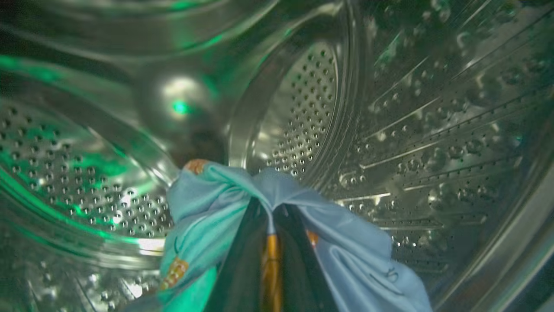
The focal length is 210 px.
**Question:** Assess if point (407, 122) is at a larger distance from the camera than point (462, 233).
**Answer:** yes

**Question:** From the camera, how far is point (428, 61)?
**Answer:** I'd estimate 22.1 centimeters.

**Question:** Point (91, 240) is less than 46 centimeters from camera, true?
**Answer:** yes

